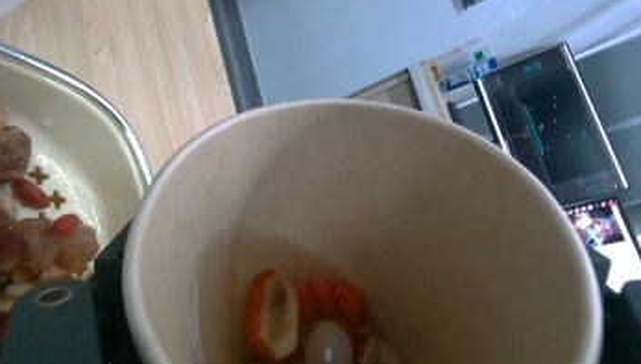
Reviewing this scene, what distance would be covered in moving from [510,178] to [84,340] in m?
0.08

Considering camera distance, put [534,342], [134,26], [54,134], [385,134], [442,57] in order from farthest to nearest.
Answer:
[442,57], [134,26], [54,134], [385,134], [534,342]

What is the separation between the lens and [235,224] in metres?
0.10

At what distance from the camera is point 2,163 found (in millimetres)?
124

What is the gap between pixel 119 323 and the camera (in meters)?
0.07

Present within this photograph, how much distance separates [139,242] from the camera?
0.07m

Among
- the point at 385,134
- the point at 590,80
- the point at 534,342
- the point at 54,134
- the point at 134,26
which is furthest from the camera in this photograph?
the point at 590,80

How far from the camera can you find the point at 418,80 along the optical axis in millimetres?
1404

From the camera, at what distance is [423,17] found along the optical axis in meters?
1.39

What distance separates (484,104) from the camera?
66.65 inches

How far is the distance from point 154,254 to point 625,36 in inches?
84.62

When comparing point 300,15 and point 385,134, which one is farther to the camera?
point 300,15

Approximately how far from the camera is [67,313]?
0.06 meters

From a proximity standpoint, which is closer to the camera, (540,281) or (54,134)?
(540,281)

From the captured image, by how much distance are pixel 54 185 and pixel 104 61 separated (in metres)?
0.22

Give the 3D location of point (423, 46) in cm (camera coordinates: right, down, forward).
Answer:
(35.2, -46.2, 139.9)

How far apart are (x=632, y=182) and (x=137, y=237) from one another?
2112mm

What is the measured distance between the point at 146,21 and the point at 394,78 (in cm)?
115.5

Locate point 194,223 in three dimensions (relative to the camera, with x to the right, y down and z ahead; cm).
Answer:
(-2.7, 0.9, 8.3)

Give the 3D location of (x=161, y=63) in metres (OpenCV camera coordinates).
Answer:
(-0.159, -0.118, 0.392)

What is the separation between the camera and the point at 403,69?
1.43 metres

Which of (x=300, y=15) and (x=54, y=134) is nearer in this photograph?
(x=54, y=134)

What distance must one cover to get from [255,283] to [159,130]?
291mm
